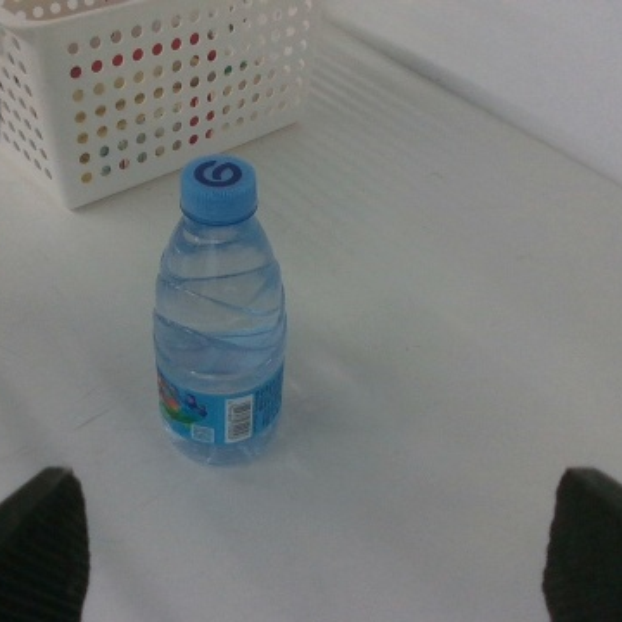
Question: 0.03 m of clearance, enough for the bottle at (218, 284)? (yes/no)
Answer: No

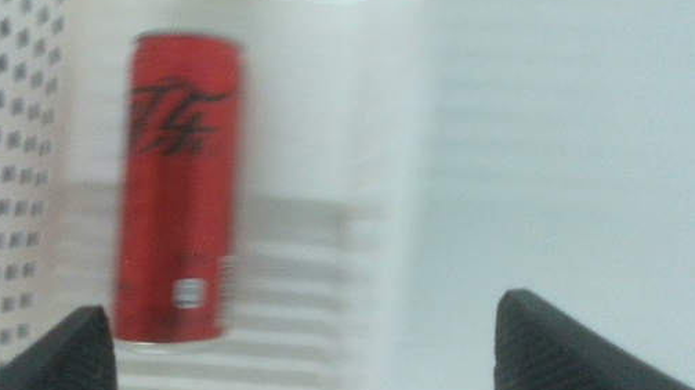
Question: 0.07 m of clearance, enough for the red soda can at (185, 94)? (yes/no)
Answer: Yes

